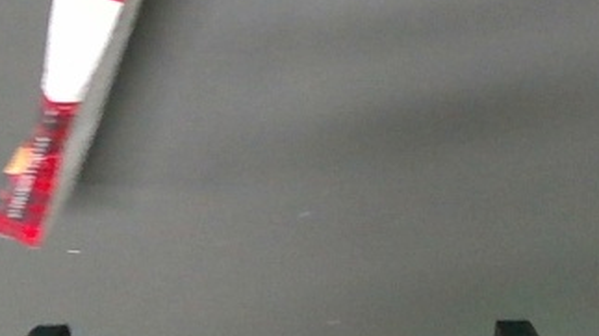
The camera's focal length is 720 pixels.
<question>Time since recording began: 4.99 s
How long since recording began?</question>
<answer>4.99 s</answer>
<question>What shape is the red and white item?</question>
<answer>Long and narrow</answer>
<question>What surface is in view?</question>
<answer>It is a plain, smooth grey surface with a few small pale marks.</answer>
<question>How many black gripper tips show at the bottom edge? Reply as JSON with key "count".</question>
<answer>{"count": 2}</answer>
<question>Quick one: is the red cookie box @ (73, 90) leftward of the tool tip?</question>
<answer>Yes</answer>
